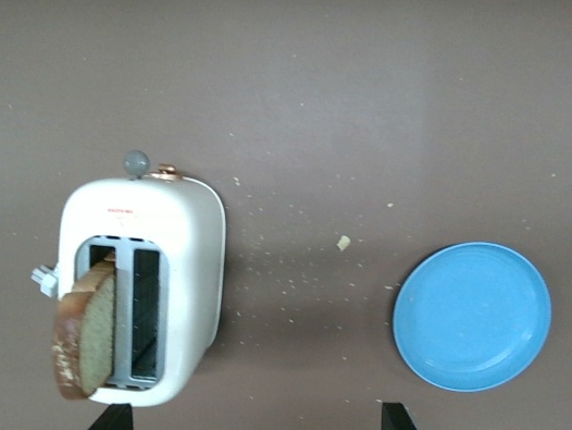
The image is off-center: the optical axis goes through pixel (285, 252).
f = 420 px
Where would the white toaster be in the camera's coordinate system (x right, y down, z forward)? Give x, y, z in mm. Answer: (-88, 8, 392)
